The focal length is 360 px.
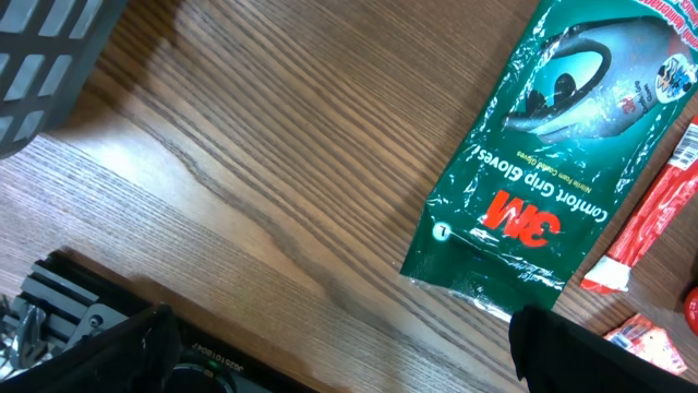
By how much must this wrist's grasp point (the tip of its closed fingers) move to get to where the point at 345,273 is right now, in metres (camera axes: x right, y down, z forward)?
(-0.003, 0.028, 0.195)

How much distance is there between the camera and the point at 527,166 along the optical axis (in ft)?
0.83

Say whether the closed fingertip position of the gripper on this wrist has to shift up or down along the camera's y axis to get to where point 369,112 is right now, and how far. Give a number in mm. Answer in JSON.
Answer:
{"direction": "up", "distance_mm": 94}

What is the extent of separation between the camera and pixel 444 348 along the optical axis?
1.034 ft

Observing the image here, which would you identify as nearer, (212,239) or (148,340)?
(148,340)

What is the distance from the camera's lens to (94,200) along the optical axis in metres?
0.27

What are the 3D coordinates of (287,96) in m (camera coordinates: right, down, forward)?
(-0.044, -0.071, 0.248)

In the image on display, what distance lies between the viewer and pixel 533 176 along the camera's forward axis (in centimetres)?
25.4

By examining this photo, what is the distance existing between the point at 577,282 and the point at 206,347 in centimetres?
31.1

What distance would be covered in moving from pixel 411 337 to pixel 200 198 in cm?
21.2

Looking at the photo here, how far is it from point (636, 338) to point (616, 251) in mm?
92

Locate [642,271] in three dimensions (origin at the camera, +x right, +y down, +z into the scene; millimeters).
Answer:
(250, 62, 298)

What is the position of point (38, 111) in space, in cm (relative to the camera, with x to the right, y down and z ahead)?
(-18.0, -5.0, 20.2)

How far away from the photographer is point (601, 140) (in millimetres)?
247

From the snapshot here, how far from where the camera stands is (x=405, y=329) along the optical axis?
1.009 feet

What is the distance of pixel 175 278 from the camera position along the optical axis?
287mm

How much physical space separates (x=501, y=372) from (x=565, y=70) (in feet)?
0.86

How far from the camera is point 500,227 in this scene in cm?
26.6

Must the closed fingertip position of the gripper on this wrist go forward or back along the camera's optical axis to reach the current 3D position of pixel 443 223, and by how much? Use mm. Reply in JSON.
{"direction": "forward", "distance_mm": 170}

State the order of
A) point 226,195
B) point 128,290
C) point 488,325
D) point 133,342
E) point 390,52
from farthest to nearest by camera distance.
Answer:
point 488,325 → point 128,290 → point 226,195 → point 390,52 → point 133,342

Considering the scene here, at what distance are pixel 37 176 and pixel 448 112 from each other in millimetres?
306

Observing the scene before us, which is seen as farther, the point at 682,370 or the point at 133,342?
the point at 682,370

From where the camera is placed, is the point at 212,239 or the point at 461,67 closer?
the point at 461,67

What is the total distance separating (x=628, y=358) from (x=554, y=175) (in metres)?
0.22

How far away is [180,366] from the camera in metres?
0.27

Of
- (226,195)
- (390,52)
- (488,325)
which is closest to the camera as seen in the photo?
(390,52)

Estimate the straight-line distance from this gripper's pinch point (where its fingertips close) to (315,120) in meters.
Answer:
0.18
